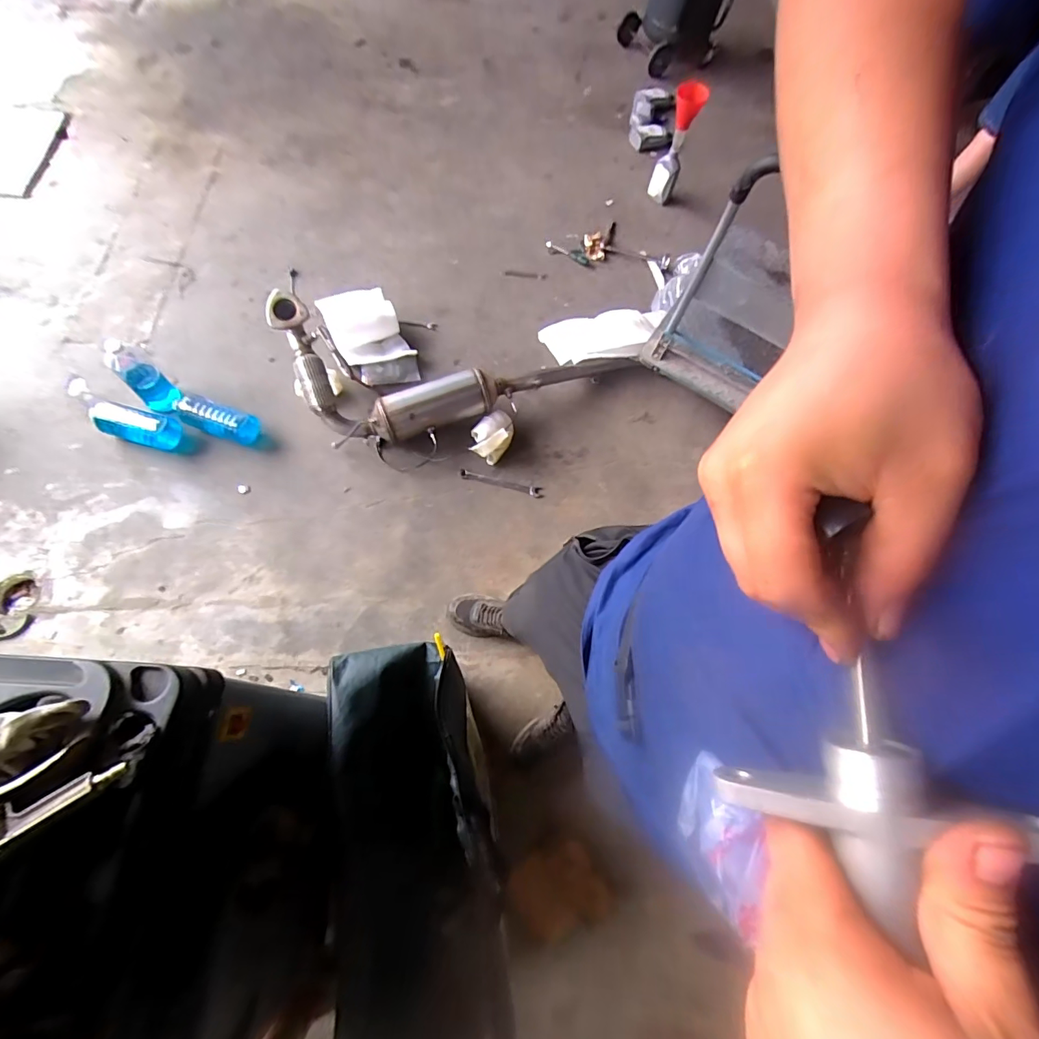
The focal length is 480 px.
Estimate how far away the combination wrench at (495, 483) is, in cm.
151.4
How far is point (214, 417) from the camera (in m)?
1.528
